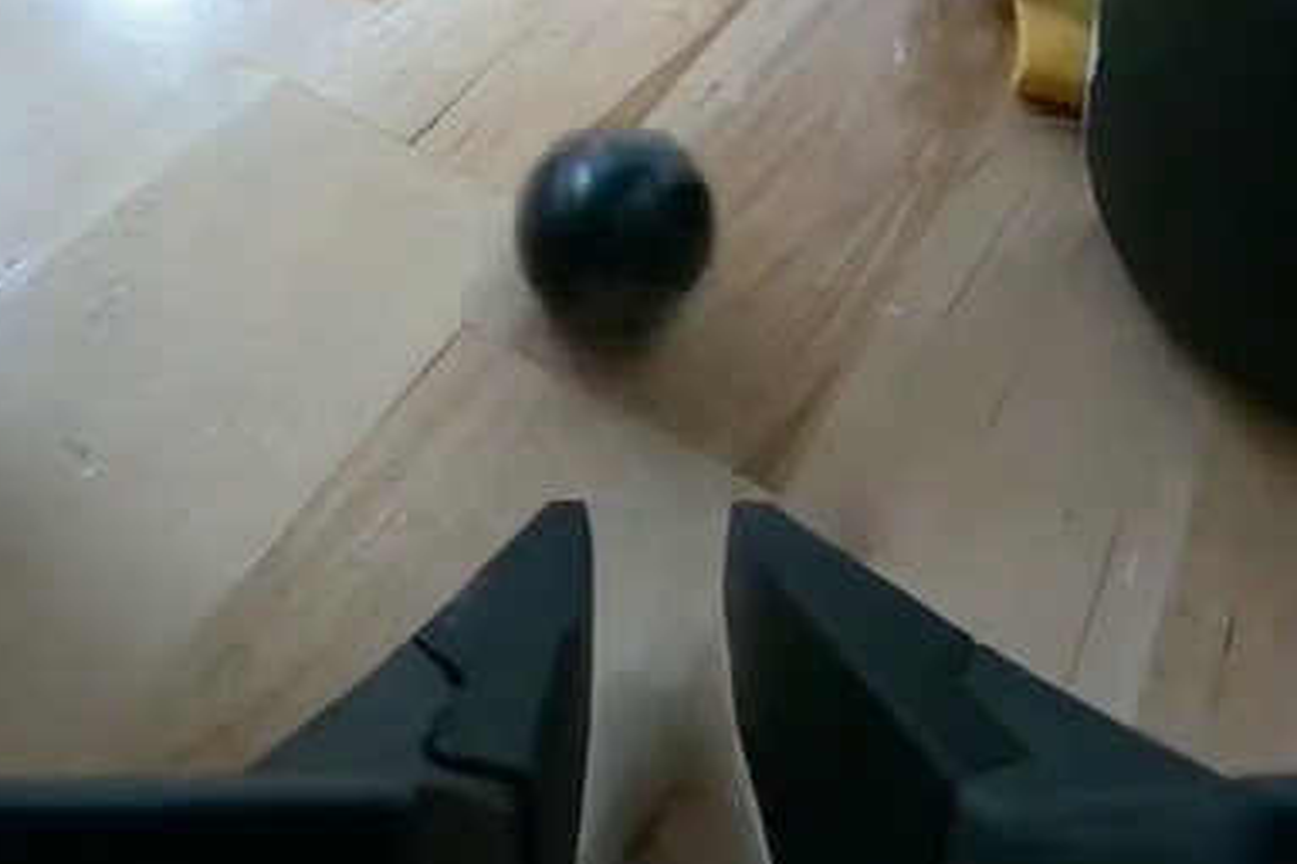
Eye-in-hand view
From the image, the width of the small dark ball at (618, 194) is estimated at 2.5 cm.
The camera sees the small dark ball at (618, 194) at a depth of 13.0 cm.
